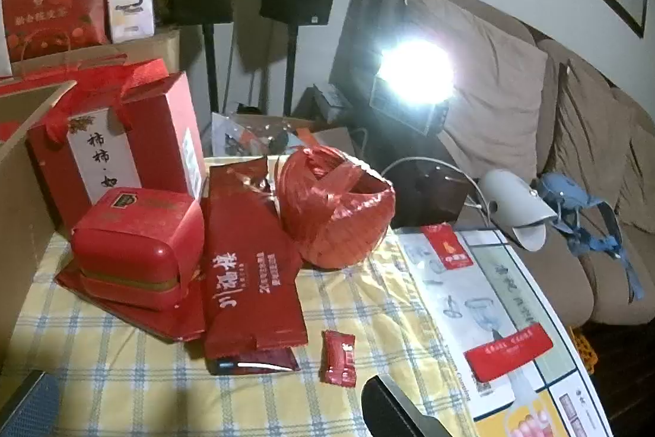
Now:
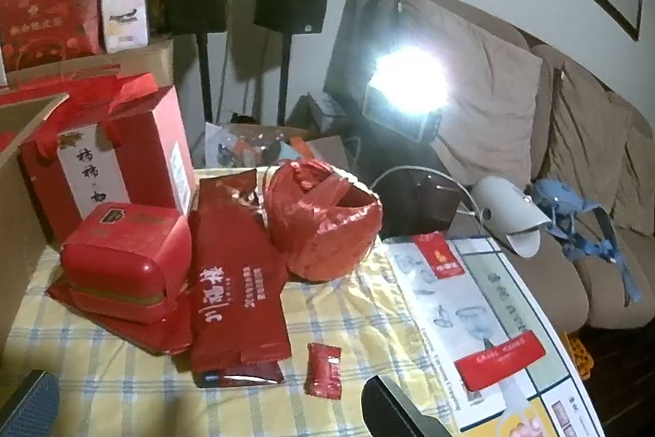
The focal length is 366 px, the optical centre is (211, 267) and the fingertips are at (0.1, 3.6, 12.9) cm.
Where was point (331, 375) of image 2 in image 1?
[346, 363]
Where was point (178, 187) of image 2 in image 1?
[189, 172]
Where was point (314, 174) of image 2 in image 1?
[326, 161]
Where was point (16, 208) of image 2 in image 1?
[22, 196]
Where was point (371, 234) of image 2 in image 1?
[384, 221]
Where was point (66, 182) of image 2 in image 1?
[76, 167]
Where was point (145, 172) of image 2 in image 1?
[157, 156]
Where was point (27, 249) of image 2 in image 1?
[34, 236]
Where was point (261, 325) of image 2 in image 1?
[276, 311]
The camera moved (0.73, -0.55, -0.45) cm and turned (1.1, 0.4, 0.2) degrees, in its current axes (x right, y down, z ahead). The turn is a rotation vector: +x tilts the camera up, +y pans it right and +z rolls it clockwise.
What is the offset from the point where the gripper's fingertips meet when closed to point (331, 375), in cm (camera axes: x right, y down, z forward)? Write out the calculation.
Match in image 1: (346, 363)
Lens distortion: too large to triangulate
Depth by eye ≈ 25.1 cm
Right of the camera ≈ 8.9 cm
Down from the camera ≈ 8.0 cm
From the fingertips = (right, down, depth) − fingertips = (8.9, 8.0, 25.1) − (0.1, 3.6, 12.9) = (8.8, 4.4, 12.2) cm
If I closed now, would that point be between the fingertips? no
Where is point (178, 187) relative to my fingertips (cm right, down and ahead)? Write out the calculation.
Match in image 1: (189, 172)
Lens distortion: small
Without the rotation = (189, 172) rotated by (-1.1, -0.4, -0.2) degrees = (186, 180)
Shift in x = 186 − 178 = 8 px, too small to triangulate
Depth by eye ≈ 30.8 cm
Right of the camera ≈ -2.8 cm
Down from the camera ≈ -6.9 cm
From the fingertips = (right, down, depth) − fingertips = (-2.8, -6.9, 30.8) − (0.1, 3.6, 12.9) = (-2.9, -10.5, 17.9) cm
If I closed now, would that point be between the fingertips? no
